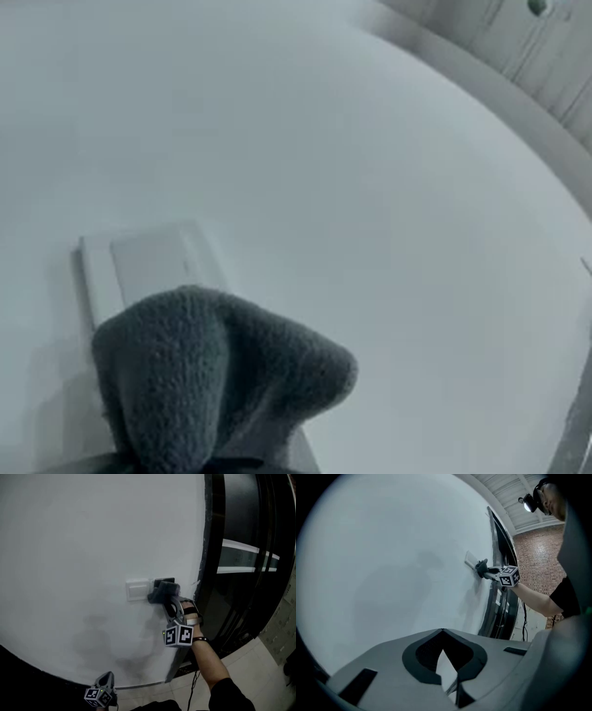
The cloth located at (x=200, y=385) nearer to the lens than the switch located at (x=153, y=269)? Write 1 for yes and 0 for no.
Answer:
1
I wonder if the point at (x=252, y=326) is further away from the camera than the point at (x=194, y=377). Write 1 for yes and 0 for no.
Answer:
1
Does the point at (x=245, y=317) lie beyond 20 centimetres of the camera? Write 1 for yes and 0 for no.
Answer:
0
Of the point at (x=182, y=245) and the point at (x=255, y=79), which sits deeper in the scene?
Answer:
point at (x=255, y=79)
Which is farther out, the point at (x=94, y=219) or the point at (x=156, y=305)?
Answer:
point at (x=94, y=219)
